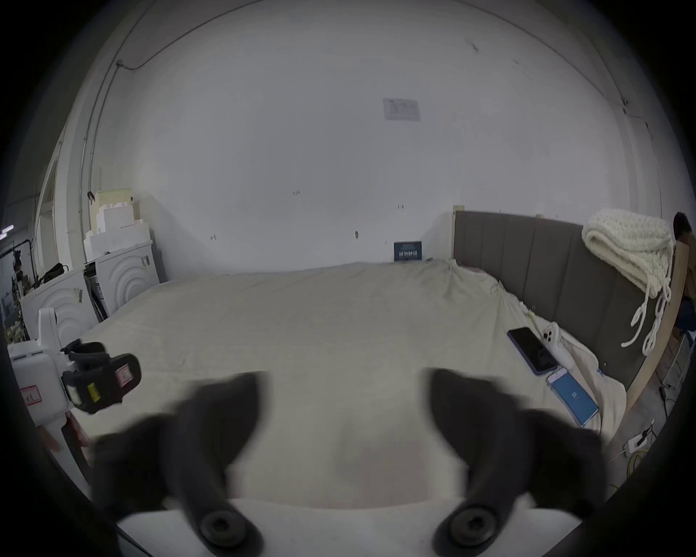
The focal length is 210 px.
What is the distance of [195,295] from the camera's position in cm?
85.2

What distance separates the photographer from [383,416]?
0.977ft

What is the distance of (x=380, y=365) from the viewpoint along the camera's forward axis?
412 millimetres

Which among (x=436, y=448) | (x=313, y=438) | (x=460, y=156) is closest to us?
(x=436, y=448)

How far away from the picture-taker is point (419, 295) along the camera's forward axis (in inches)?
27.53

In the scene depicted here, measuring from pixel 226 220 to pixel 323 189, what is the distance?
680 mm

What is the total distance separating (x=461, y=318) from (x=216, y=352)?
68.4 centimetres

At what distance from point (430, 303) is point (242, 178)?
126.1cm

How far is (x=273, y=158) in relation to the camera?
3.450 ft

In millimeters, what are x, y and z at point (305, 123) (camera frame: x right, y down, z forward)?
(-256, -926, 981)

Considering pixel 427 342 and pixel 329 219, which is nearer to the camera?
pixel 427 342

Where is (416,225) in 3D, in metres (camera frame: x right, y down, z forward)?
(0.410, -0.325, 1.170)

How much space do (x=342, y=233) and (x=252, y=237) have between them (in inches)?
22.86

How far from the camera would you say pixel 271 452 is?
0.760 ft

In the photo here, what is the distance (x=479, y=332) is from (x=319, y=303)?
0.514 meters

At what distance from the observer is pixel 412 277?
89.0cm

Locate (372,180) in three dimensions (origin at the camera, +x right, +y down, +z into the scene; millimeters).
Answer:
(136, -566, 1097)

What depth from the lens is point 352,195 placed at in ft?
3.698

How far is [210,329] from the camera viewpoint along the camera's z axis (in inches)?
22.08

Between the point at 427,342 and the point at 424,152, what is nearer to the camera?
the point at 427,342

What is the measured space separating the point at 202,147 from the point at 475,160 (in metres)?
1.831

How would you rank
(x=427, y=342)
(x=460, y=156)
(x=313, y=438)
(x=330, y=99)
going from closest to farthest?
(x=313, y=438), (x=427, y=342), (x=330, y=99), (x=460, y=156)
